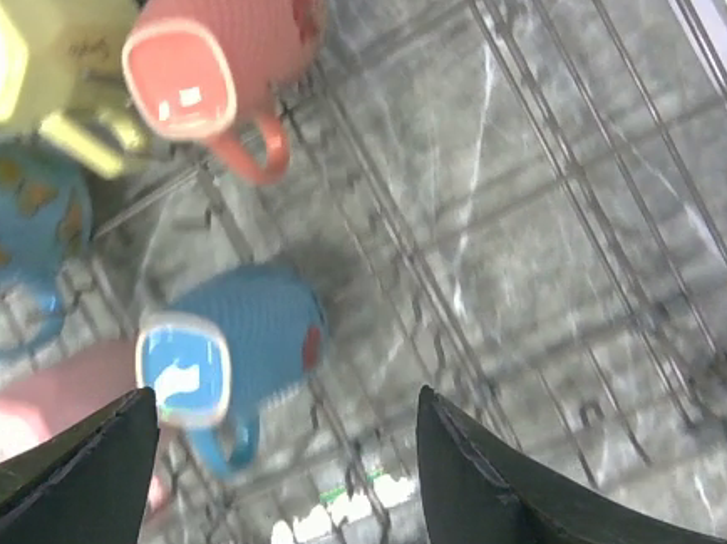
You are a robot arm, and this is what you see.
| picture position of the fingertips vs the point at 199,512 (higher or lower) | higher |
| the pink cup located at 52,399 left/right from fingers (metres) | 0.125 to the left |
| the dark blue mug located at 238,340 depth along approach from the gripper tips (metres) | 0.108 |
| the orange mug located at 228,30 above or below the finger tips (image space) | above |
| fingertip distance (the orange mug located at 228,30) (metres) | 0.191 |
